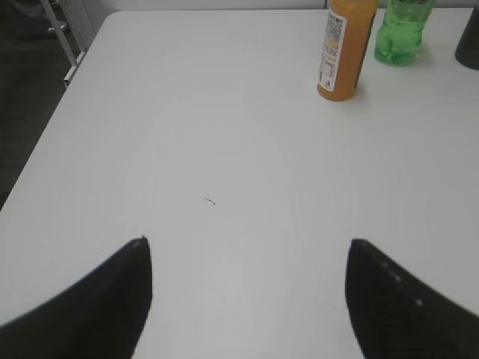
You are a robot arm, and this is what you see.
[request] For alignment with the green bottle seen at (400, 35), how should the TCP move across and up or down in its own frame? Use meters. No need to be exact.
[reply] You'd move 0.19 meters right and 0.07 meters up.
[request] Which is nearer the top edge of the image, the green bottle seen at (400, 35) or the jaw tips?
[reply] The green bottle seen at (400, 35) is closer to the top edge than the jaw tips.
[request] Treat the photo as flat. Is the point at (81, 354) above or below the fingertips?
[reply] In the photo, the point at (81, 354) is below the fingertips.
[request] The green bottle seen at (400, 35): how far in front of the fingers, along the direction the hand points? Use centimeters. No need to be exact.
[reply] 39 centimeters or so.
